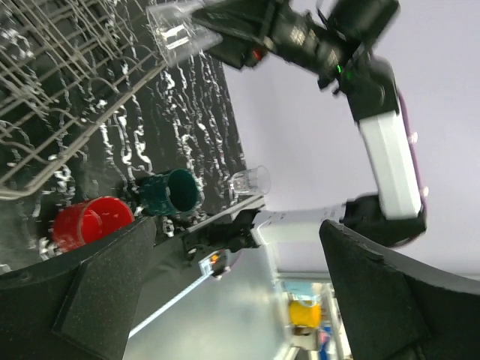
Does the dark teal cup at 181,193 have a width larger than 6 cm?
Yes
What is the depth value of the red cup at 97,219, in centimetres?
Approximately 48.2 cm
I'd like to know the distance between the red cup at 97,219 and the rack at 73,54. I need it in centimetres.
Approximately 28.6 cm
